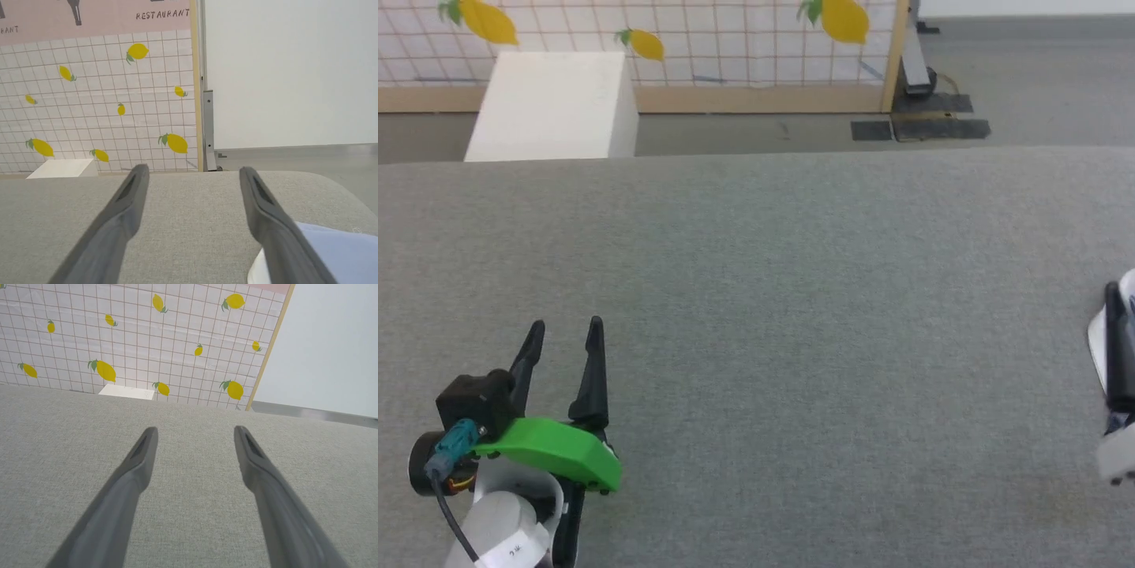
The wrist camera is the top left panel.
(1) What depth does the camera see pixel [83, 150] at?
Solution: That's 99.3 cm.
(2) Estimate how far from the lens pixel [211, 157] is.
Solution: It's about 107.6 cm away.
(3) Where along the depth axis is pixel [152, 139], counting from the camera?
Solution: The camera is 95.1 cm from pixel [152, 139].
